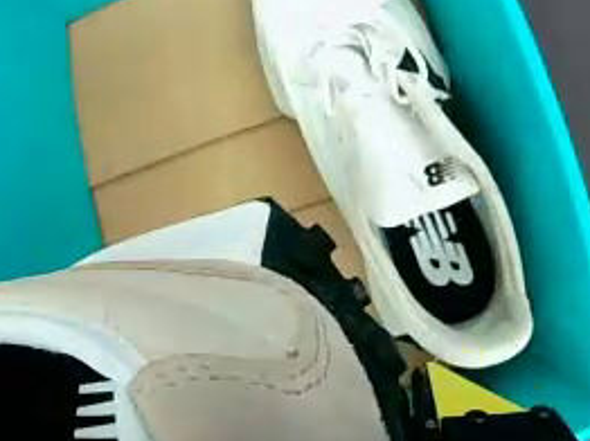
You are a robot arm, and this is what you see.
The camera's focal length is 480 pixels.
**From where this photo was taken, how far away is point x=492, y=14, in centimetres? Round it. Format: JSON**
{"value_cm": 20}

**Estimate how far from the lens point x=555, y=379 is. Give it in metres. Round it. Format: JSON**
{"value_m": 0.24}

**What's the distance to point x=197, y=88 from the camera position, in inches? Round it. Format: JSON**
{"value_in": 13}

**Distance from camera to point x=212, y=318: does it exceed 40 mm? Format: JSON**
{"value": true}

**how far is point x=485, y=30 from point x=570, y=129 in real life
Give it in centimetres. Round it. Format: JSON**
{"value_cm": 15}

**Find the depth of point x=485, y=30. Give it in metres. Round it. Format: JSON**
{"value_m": 0.21}

